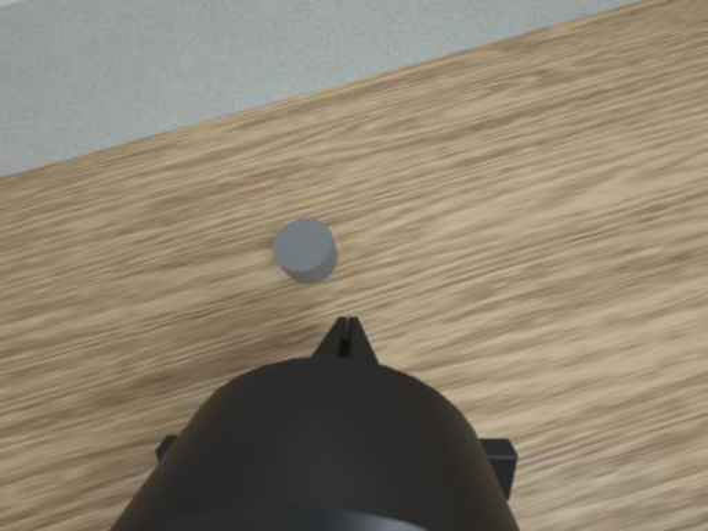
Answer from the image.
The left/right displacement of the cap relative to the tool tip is 4 cm left.
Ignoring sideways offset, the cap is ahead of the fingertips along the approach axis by 8 cm.
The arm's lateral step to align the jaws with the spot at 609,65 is 30 cm right.
